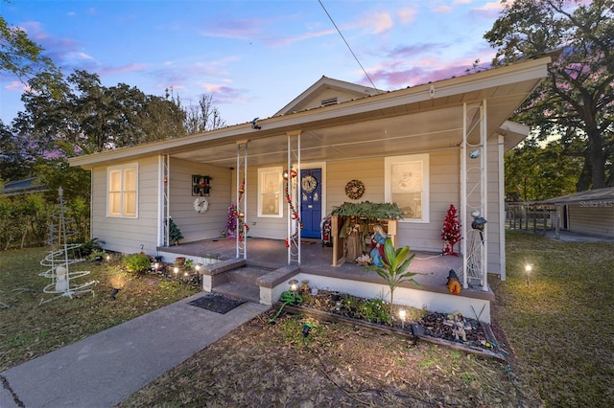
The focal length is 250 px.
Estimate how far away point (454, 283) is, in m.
2.87
